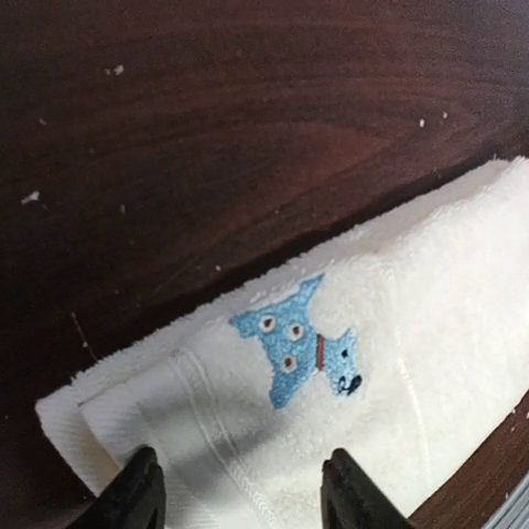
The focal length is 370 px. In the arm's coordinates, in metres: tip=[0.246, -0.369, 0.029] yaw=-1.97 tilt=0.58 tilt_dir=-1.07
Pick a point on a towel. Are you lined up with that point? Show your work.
Towel: pixel (391, 344)
Going straight down, the gripper lands at: (232, 456)
Error right in the image ≈ 0.058 m
Error up in the image ≈ 0.030 m
Image right, in the arm's axes = (cos(yaw), sin(yaw)) = (cos(-1.97), sin(-1.97)) = (-0.389, -0.921)
Image up, in the arm's axes = (-sin(yaw), cos(yaw)) = (0.921, -0.389)
Move = error right · image right + error up · image up = 0.058 · (-0.389, -0.921) + 0.030 · (0.921, -0.389) = (0.005, -0.065) m
Goal = tip + move = (0.246, -0.369) + (0.005, -0.065) = (0.251, -0.434) m
Length of the move = √(0.005² + (-0.065)²) = 0.065 m
Lined up (within 0.02 m)? 0.065 ≥ 0.02, so no
